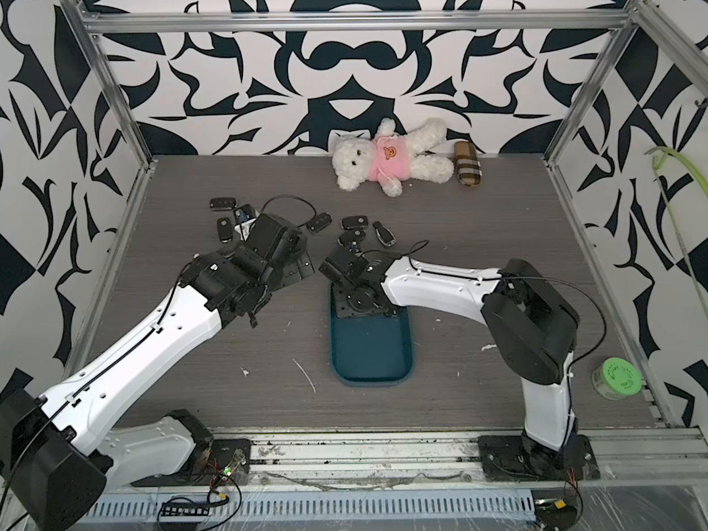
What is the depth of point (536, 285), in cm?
52.7
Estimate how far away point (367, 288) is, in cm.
67.4
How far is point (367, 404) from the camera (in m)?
0.820
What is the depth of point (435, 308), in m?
0.608
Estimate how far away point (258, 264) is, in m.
0.567
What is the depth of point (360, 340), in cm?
88.5
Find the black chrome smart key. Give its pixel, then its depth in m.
(384, 233), 1.051 m
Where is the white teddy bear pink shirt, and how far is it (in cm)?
(391, 158), 111.2 cm
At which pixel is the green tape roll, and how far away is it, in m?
(615, 379), 0.805 m
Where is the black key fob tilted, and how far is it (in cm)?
(317, 222), 106.3 cm
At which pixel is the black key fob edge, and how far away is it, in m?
(348, 223), 1.065 m
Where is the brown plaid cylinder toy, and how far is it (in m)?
(469, 168), 1.160 m
